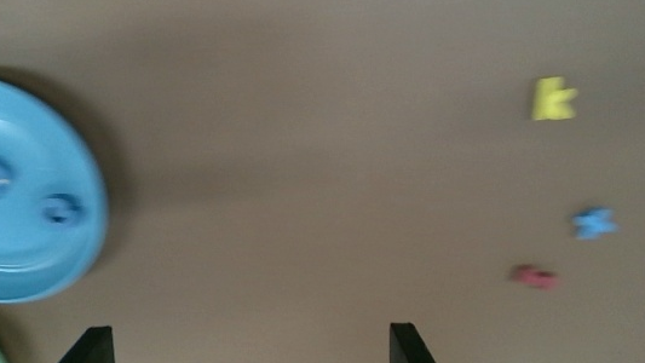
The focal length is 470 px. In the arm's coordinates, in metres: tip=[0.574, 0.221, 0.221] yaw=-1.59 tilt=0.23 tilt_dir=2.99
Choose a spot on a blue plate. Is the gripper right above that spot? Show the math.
Blue plate: at (86, 232)
Where the gripper would land: (273, 141)
Offset right in the picture ~ -0.157 m
Offset up in the picture ~ -0.073 m
Picture right, in the arm's axes = (cos(yaw), sin(yaw)) = (cos(-1.59), sin(-1.59)) = (-0.019, -1.000)
Picture up, in the arm's axes = (-sin(yaw), cos(yaw)) = (1.000, -0.019)
Move = offset right * picture right + offset up * picture up = -0.157 * (-0.019, -1.000) + (-0.073) * (1.000, -0.019) = (-0.070, 0.158) m
New position = tip + move = (0.574, 0.221) + (-0.070, 0.158) = (0.504, 0.379) m
Distance to move = sqrt((-0.070)**2 + 0.158**2) = 0.173 m
Lined up (within 0.02 m)? 0.173 >= 0.02, so no
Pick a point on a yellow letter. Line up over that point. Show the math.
Yellow letter: at (554, 99)
Where the gripper would land: (273, 141)
Offset right in the picture ~ 0.216 m
Offset up in the picture ~ 0.034 m
Picture right, in the arm's axes = (cos(yaw), sin(yaw)) = (cos(-1.59), sin(-1.59)) = (-0.019, -1.000)
Picture up, in the arm's axes = (-sin(yaw), cos(yaw)) = (1.000, -0.019)
Move = offset right * picture right + offset up * picture up = 0.216 * (-0.019, -1.000) + 0.034 * (1.000, -0.019) = (0.030, -0.217) m
New position = tip + move = (0.574, 0.221) + (0.030, -0.217) = (0.604, 0.004) m
Distance to move = sqrt(0.030**2 + (-0.217)**2) = 0.219 m
Lined up before moving (within 0.02 m)? 0.219 >= 0.02, so no
